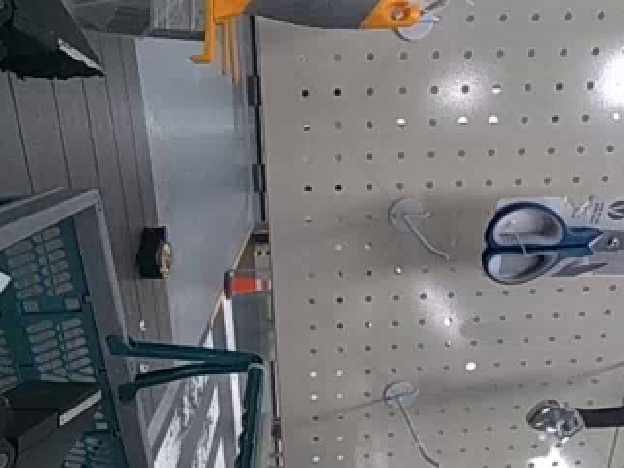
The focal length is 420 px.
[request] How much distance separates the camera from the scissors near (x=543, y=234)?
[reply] 336 millimeters
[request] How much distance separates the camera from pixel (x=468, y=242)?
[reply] 425 millimeters
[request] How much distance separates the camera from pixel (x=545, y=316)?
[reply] 452 millimeters
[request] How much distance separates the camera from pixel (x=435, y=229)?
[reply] 419 millimeters
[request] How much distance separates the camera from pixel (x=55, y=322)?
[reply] 326 millimeters
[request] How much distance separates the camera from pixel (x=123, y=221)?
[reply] 720 millimeters
